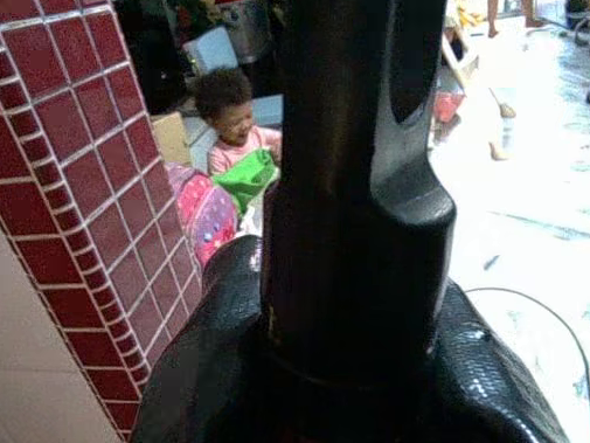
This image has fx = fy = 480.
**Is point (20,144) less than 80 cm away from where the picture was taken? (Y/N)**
Y.

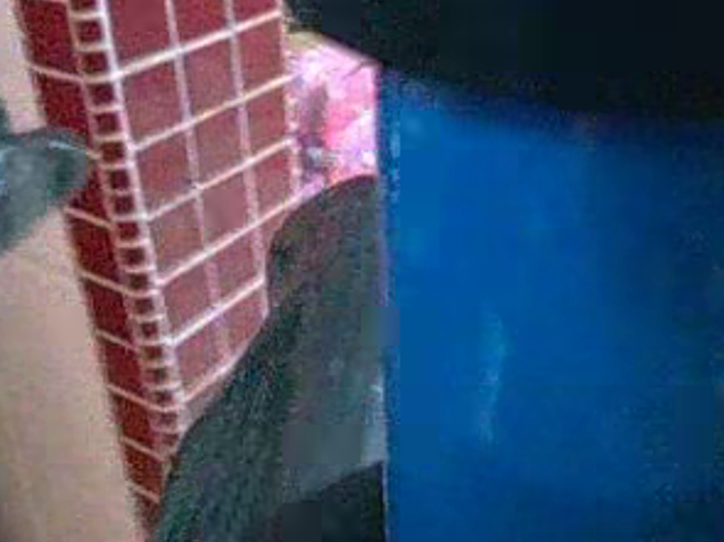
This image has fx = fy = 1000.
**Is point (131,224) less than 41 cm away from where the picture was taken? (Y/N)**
N.

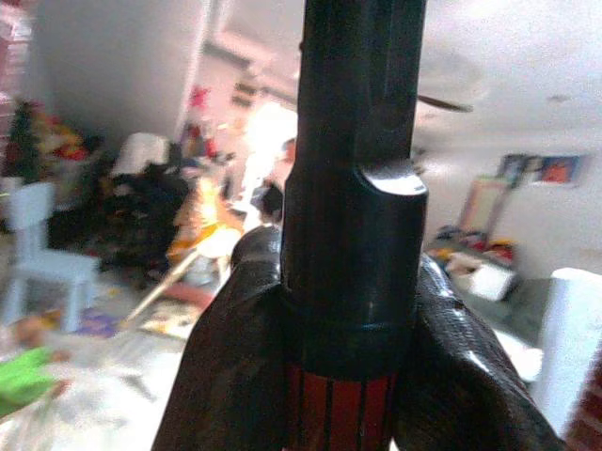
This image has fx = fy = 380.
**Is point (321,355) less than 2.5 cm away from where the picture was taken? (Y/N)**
N.

